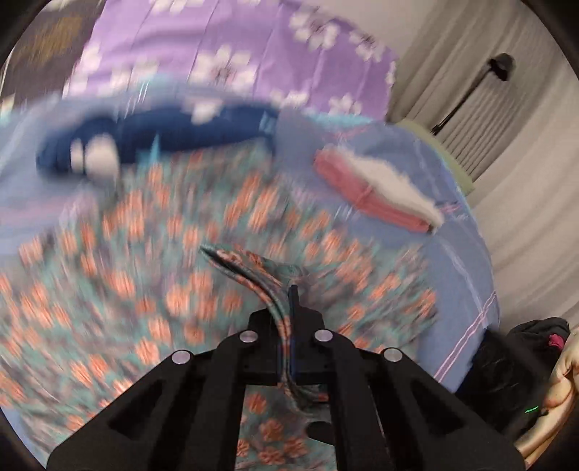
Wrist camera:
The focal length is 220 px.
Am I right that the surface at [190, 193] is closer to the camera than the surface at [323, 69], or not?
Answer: yes
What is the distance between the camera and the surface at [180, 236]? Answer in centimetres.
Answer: 19.1 centimetres
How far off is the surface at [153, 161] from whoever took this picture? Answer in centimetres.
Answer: 20.7 centimetres
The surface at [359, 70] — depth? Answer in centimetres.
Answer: 81.8 centimetres
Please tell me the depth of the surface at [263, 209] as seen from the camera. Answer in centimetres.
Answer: 23.4 centimetres
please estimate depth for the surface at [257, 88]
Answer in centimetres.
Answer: 69.4 centimetres
